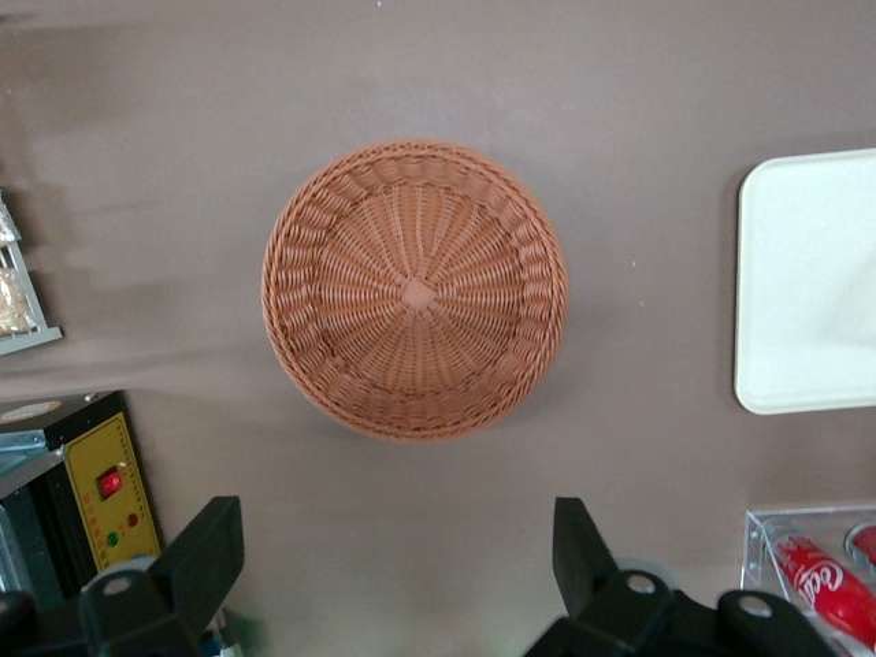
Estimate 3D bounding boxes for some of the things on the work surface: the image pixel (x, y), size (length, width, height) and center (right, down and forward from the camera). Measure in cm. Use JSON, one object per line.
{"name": "round wicker basket", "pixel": [414, 289], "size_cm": [28.2, 28.1, 5.8], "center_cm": [-2.3, -3.4, 53.6]}

